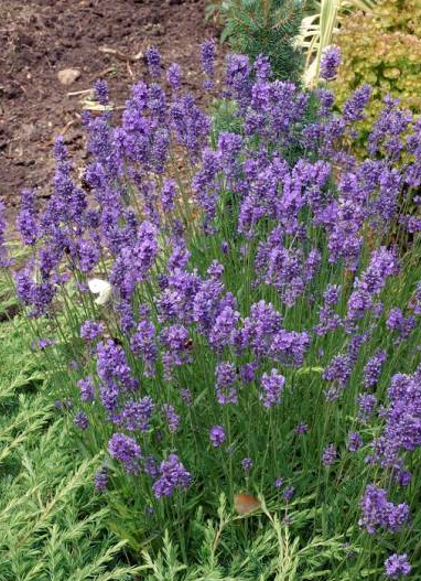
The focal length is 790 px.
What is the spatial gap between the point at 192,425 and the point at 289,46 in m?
2.26

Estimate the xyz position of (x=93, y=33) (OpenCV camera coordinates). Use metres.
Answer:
(-0.86, -1.88, 5.79)

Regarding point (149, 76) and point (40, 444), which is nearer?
point (40, 444)

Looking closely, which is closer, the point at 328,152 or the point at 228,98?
the point at 328,152

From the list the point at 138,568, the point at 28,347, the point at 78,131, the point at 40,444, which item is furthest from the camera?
the point at 78,131

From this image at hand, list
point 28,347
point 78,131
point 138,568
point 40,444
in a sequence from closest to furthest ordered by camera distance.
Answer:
point 138,568, point 40,444, point 28,347, point 78,131

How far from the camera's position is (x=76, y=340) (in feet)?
9.39

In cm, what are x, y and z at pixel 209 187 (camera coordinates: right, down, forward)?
(0, -36, 279)

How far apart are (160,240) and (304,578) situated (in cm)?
179

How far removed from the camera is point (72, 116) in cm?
514

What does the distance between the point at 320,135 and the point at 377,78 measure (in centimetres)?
101

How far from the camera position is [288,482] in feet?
7.60

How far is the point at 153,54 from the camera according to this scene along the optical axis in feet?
10.5

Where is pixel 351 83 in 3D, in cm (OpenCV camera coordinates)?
(69, -102, 391)

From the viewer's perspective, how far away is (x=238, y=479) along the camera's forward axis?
2.38m

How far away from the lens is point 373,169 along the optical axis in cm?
261

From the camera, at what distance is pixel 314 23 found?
6.04m

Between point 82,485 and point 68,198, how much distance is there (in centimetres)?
90

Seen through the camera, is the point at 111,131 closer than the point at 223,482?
No

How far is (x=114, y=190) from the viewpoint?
9.22ft

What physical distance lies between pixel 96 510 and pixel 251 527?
19.6 inches

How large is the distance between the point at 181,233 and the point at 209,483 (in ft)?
3.17

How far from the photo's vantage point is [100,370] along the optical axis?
194cm
